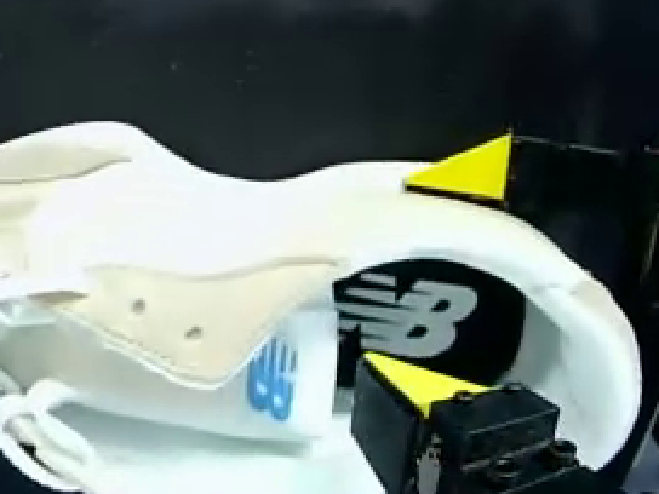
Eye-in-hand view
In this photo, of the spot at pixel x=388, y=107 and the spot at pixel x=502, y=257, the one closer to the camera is the spot at pixel x=502, y=257.
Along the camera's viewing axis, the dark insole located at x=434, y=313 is 18.1cm out.
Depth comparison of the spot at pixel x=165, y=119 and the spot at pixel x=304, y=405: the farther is the spot at pixel x=165, y=119.
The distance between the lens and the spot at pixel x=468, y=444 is 7.5cm.
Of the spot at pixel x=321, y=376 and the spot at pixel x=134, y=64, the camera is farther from the spot at pixel x=134, y=64.
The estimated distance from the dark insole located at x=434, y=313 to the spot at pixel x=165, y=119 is 12.7cm.
